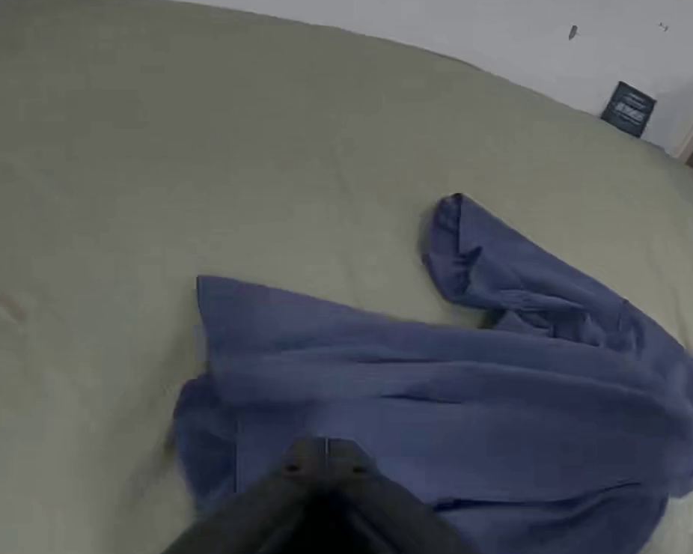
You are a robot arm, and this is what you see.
From where the picture was taken, pixel [670, 423] is about 266mm away.
Seen from the camera, of pixel [656, 549] and pixel [628, 322] the further one is pixel [628, 322].
As for pixel [492, 410] and pixel [509, 87], the farther away is pixel [509, 87].
Relative to the camera, pixel [576, 215] sits at a depth of 542mm.
Along the camera's viewing axis, pixel [224, 61] is 570mm out.
